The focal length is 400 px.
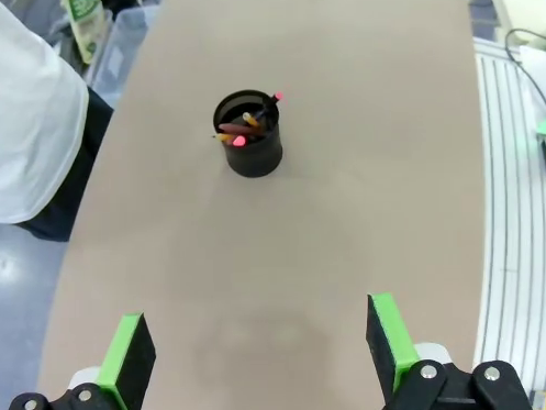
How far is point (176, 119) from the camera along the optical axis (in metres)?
0.611

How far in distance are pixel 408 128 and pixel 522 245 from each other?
1.073ft

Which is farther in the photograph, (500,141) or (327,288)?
(500,141)

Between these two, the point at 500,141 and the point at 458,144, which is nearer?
the point at 458,144

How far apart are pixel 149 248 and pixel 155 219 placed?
0.044 metres

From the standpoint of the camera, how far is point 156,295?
0.524 m

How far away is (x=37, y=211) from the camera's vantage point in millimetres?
705

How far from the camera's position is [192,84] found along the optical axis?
632mm

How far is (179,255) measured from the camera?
541 millimetres

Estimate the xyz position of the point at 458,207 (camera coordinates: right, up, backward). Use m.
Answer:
(0.269, -0.003, -0.536)

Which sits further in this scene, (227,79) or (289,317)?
(227,79)

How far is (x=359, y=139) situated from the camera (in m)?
0.580

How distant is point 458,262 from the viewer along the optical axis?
51.2cm

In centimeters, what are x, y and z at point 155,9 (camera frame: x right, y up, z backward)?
(-56.6, 96.0, -173.7)

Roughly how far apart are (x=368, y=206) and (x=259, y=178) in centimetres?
15.9

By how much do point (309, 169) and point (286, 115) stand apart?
0.315ft

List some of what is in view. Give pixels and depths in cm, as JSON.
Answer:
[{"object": "holder", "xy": [249, 143], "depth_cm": 48.1}]

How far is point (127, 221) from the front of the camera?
561 mm
